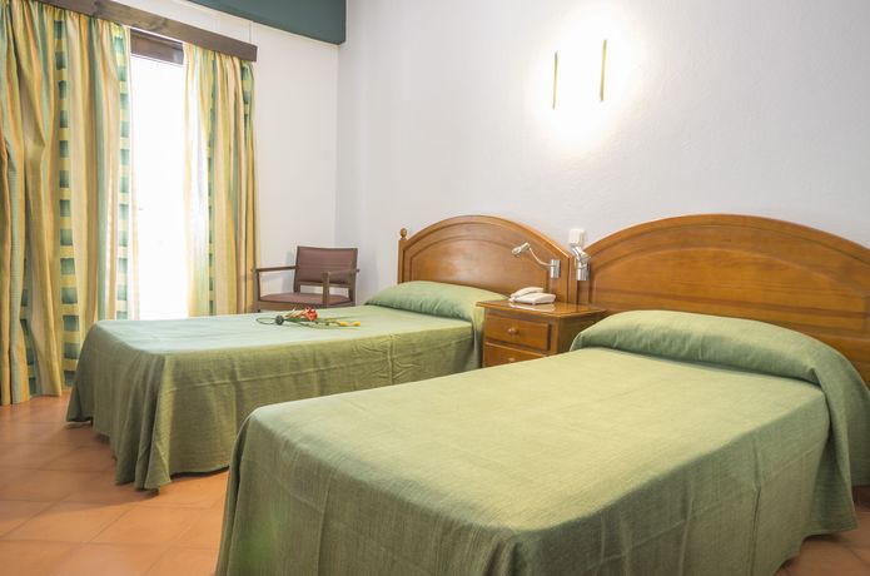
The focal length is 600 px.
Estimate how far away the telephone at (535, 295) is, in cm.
324.2
